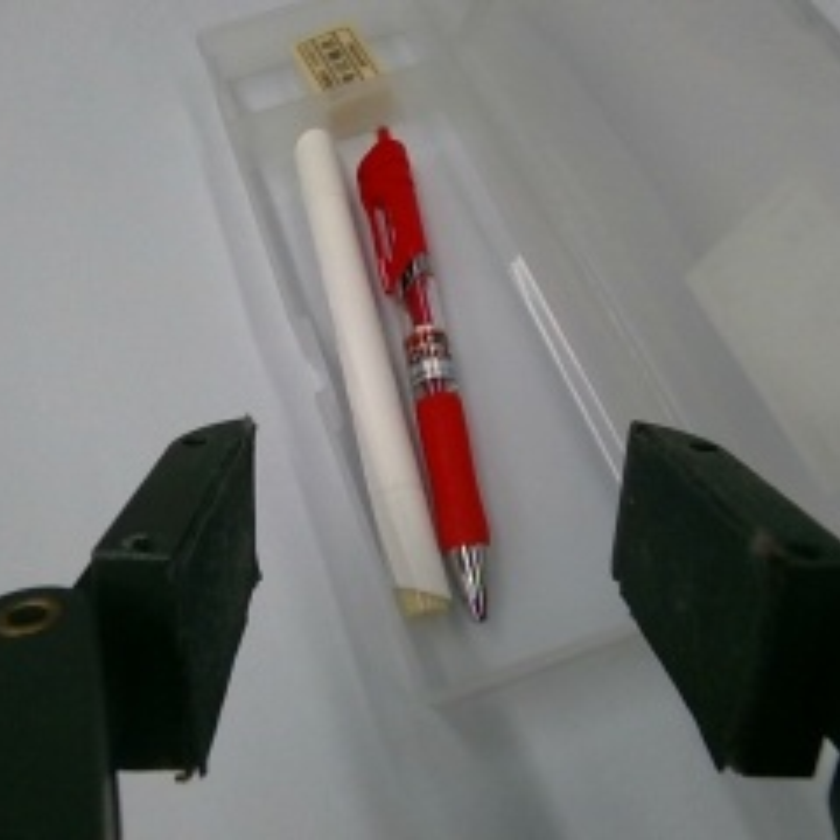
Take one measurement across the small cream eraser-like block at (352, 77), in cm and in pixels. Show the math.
Actual size: about 2.4 cm
Opposite edges: (315, 96), (381, 63)
Apparent size = sqrt((381 - 315)^2 + (96 - 63)^2) = 74 px
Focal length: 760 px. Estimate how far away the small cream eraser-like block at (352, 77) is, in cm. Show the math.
Depth = focal length * actual size / apparent size = 760 * 2.4 / 74 = 24.6 cm
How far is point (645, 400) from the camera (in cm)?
19.4
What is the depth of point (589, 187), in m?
0.225
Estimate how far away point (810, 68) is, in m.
0.238
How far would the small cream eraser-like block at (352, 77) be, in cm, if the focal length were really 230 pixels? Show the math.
Depth = focal length * actual size / apparent size = 230 * 2.4 / 74 = 7.5 cm
